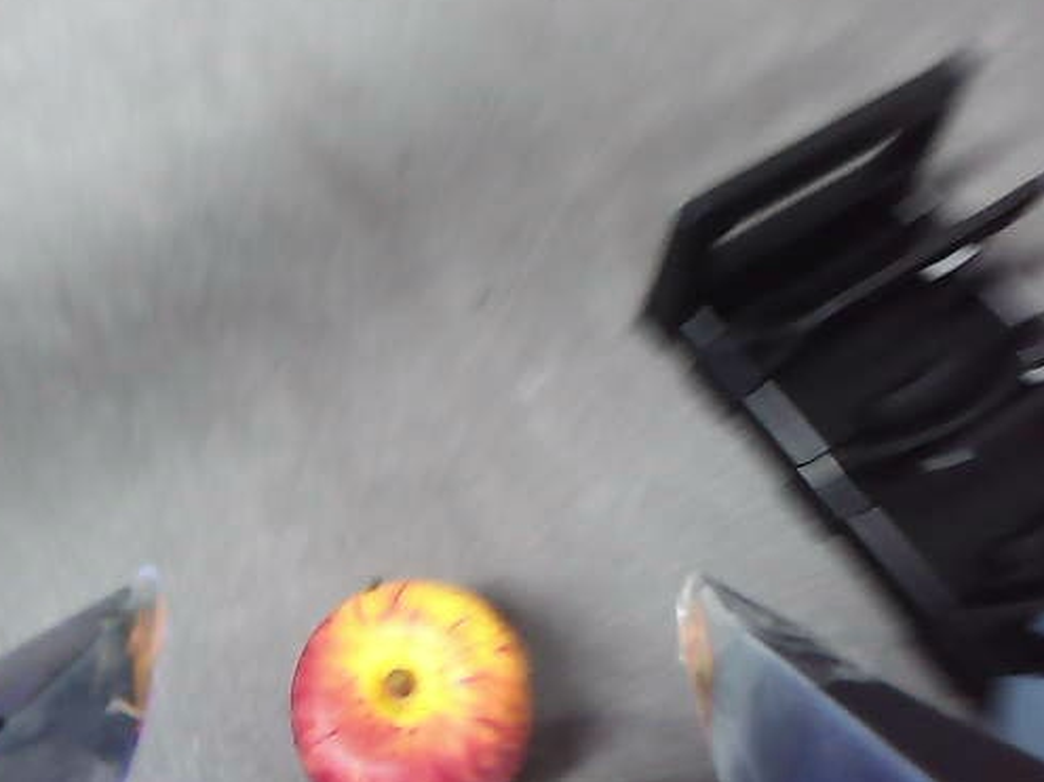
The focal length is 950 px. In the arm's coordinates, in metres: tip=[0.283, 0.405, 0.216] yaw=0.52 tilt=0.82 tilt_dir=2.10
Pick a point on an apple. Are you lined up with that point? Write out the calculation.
Apple: pixel (410, 702)
Spot straight below the gripper: (419, 731)
Error right in the image ≈ -0.003 m
Error up in the image ≈ 0.007 m
Image right, in the arm's axes = (cos(yaw), sin(yaw)) = (cos(0.52), sin(0.52)) = (0.868, 0.497)
Image up, in the arm's axes = (-sin(yaw), cos(yaw)) = (-0.497, 0.868)
Move = error right * image right + error up * image up = -0.003 * (0.868, 0.497) + 0.007 * (-0.497, 0.868) = (-0.006, 0.005) m
New position = tip + move = (0.283, 0.405) + (-0.006, 0.005) = (0.277, 0.410) m
Distance to move = sqrt((-0.006)^2 + 0.005^2) = 0.008 m
Lined up (within 0.02 m)? 0.008 < 0.02, so yes
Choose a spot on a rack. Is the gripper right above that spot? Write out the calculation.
Rack: pixel (874, 405)
Spot straight below the gripper: (419, 731)
Error right in the image ≈ 0.154 m
Error up in the image ≈ 0.114 m
Image right, in the arm's axes = (cos(yaw), sin(yaw)) = (cos(0.52), sin(0.52)) = (0.868, 0.497)
Image up, in the arm's axes = (-sin(yaw), cos(yaw)) = (-0.497, 0.868)
Move = error right * image right + error up * image up = 0.154 * (0.868, 0.497) + 0.114 * (-0.497, 0.868) = (0.077, 0.175) m
New position = tip + move = (0.283, 0.405) + (0.077, 0.175) = (0.360, 0.580) m
Distance to move = sqrt(0.077^2 + 0.175^2) = 0.191 m
Lined up (within 0.02 m)? 0.191 >= 0.02, so no
